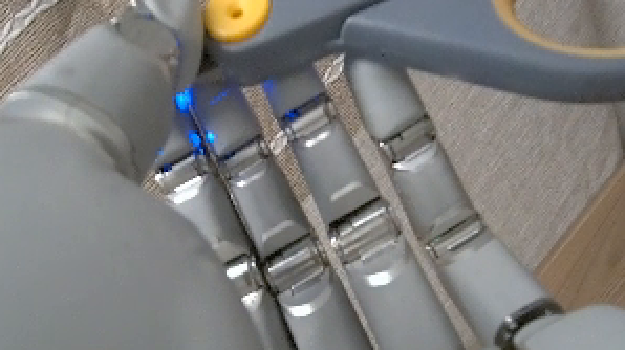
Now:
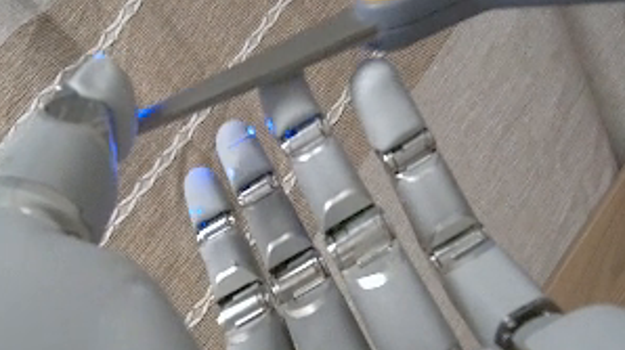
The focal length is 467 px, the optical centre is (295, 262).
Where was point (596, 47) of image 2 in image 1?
[615, 23]
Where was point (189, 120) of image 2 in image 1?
hidden
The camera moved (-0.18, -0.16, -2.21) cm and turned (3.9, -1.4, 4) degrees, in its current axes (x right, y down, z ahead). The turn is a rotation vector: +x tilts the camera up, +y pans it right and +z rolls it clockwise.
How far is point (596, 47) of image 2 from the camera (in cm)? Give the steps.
Same point in image 1: (615, 23)
Lens distortion: small, but non-square pixels can throw off triangulation
Depth by eye: about 59.6 cm
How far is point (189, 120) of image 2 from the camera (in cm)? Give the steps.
Same point in image 1: hidden, so can't triangulate
Depth by eye: about 45.6 cm
